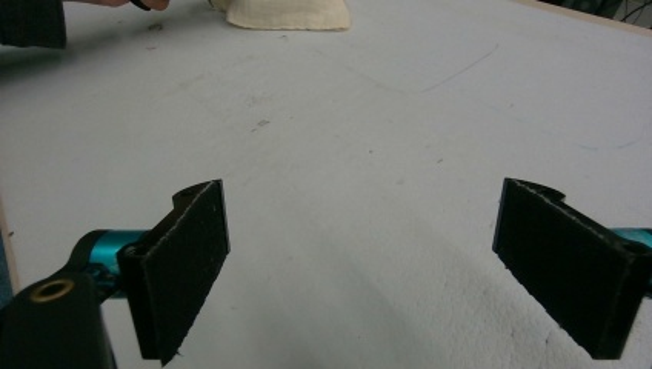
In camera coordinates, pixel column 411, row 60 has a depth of 12 in.
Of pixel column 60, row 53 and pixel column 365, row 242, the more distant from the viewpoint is pixel column 60, row 53.
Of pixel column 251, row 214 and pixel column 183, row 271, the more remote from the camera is pixel column 251, row 214.
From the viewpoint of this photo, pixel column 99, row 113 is 10 in away.
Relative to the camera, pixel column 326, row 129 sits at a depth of 9 in.
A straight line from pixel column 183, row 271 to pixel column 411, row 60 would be 11 in long.
